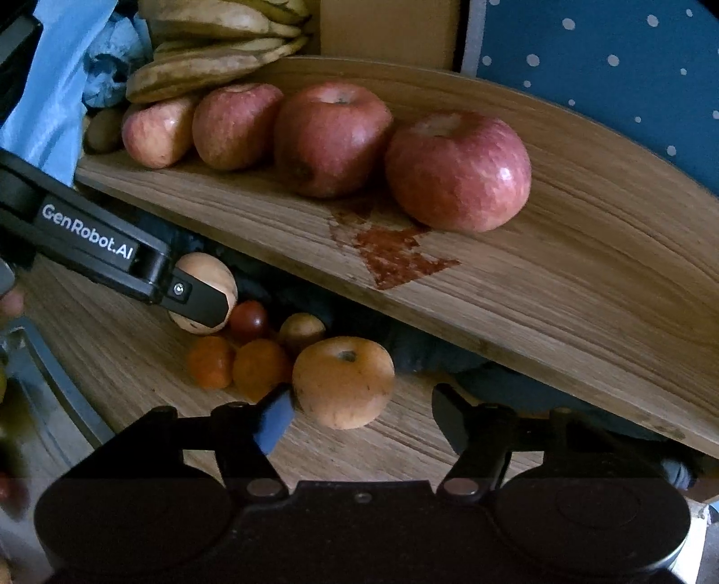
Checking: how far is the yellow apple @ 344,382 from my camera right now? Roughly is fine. The depth is 14 cm.
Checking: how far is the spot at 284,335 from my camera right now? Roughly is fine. The depth is 17 cm.
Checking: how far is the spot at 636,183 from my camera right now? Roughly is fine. The depth is 13 cm.
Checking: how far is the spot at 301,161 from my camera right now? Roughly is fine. The depth is 15 cm.
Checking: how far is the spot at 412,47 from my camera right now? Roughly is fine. The depth is 15 cm.
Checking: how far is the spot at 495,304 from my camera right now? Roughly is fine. The depth is 13 cm.
